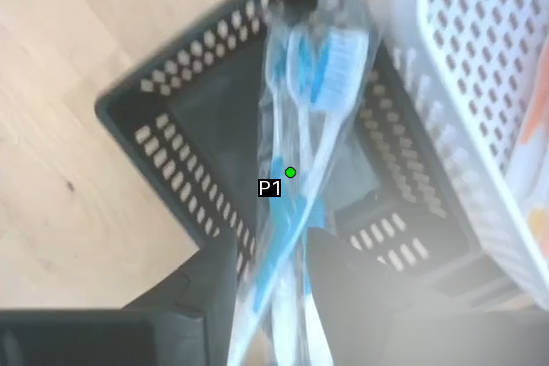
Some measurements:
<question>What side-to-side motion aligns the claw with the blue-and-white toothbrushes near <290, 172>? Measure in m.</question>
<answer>Right by 0.014 m.</answer>
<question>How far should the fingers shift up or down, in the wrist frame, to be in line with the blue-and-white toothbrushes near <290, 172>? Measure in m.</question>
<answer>Up by 0.004 m.</answer>
